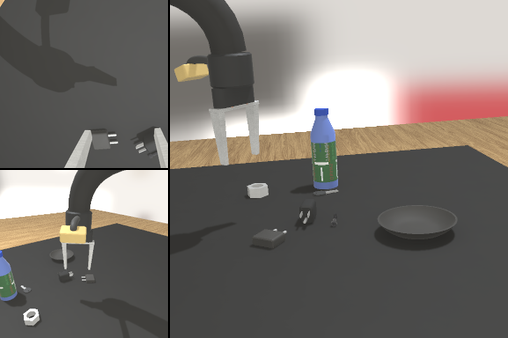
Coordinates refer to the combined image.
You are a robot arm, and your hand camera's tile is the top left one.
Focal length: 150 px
the bolt @ x=152, y=154 camera distance = 276 mm
point x=14, y=71 camera range = 304 mm
range to the charger @ x=147, y=143 = 243 mm
point x=56, y=70 camera distance = 277 mm
